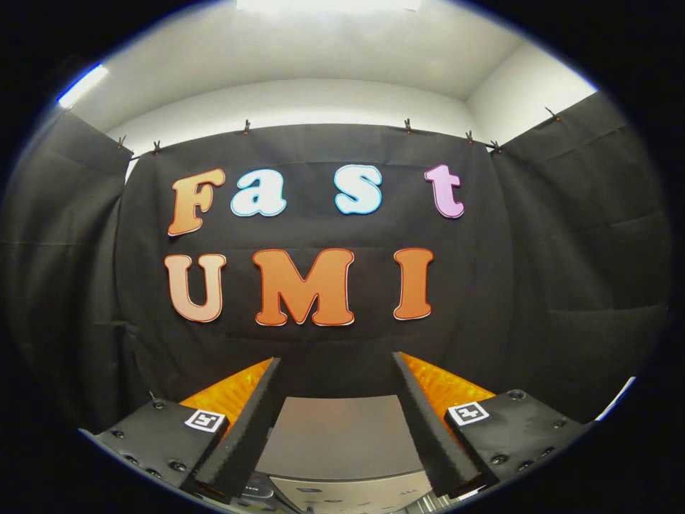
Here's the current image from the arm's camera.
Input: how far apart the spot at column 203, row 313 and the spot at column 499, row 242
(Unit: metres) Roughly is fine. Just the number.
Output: 1.30
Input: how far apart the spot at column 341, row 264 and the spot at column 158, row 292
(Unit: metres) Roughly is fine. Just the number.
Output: 0.82
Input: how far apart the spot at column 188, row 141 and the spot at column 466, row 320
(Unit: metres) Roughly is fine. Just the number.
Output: 1.66
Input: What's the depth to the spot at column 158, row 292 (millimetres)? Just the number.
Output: 784
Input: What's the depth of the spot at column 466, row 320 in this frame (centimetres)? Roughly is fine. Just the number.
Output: 81
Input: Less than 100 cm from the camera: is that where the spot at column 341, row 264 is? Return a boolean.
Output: true
